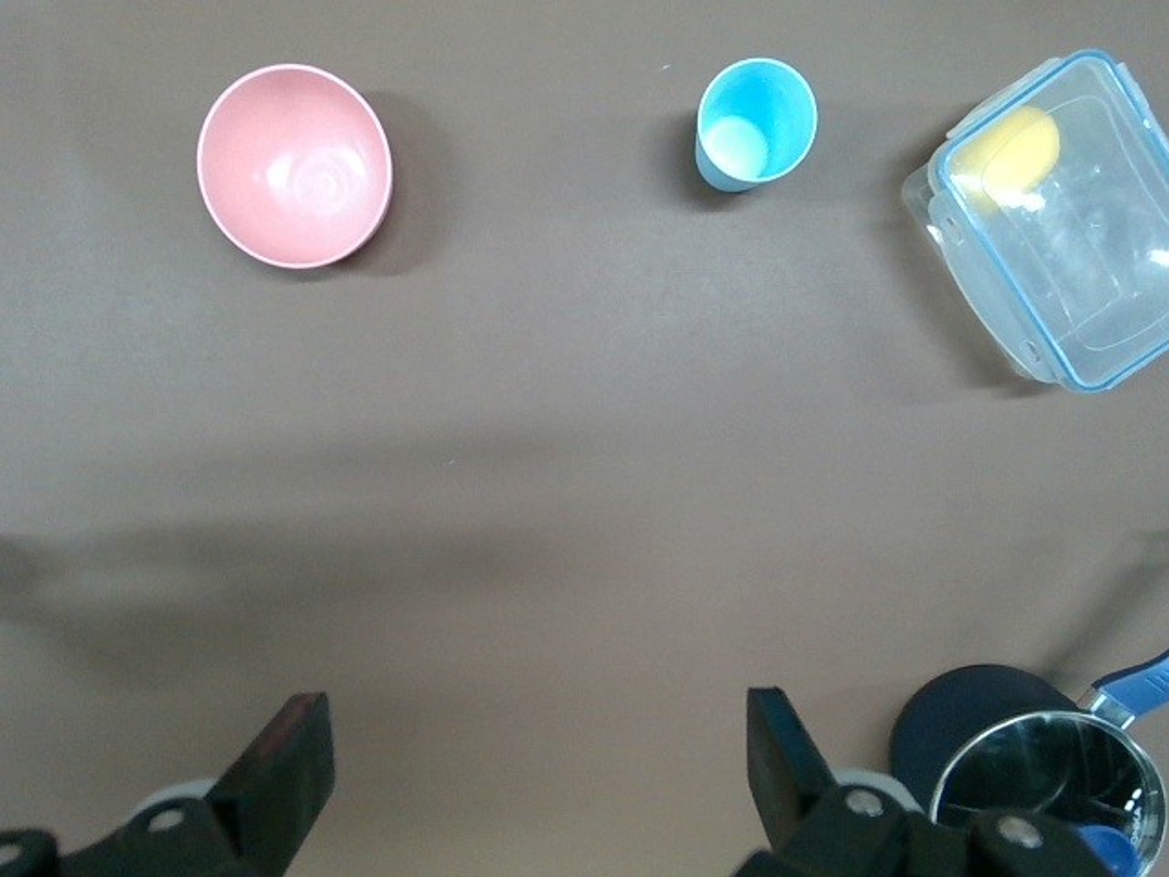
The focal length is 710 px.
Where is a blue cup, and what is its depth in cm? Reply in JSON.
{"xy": [757, 110], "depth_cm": 50.3}
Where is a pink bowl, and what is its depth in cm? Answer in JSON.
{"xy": [294, 150], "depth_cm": 51.8}
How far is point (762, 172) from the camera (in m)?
0.519
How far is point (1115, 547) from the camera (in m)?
0.569
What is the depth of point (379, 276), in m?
0.546
